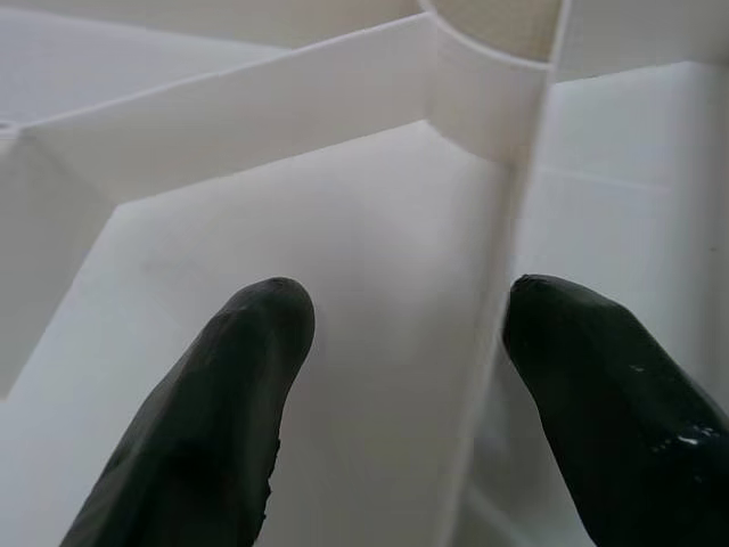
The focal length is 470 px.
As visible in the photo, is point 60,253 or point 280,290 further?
point 60,253

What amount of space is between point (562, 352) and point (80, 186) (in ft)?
0.450

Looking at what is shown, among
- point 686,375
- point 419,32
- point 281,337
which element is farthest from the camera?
point 419,32

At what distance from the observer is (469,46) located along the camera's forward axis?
0.115m

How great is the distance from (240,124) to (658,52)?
12.8 centimetres

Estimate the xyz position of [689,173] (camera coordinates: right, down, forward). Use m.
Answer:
(0.089, -0.027, 0.127)

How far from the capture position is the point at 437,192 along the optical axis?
0.135 m

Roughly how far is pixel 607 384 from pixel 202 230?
0.389 ft

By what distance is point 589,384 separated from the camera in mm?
68

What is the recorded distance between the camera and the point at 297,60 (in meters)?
0.125

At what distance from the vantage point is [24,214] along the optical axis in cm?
12.4

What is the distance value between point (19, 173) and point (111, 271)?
0.114ft

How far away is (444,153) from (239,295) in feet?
0.267

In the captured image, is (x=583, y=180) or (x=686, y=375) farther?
(x=583, y=180)

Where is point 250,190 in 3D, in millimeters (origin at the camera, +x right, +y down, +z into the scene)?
(-37, -25, 142)

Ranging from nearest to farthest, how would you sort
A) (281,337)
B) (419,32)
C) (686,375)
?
(686,375), (281,337), (419,32)

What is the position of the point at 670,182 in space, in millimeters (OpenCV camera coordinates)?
(83, -24, 126)

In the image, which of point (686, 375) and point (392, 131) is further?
point (392, 131)

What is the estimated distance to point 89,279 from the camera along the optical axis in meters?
0.136

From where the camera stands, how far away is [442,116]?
139 millimetres

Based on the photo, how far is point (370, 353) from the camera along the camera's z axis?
0.112m

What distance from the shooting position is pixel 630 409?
0.198 ft
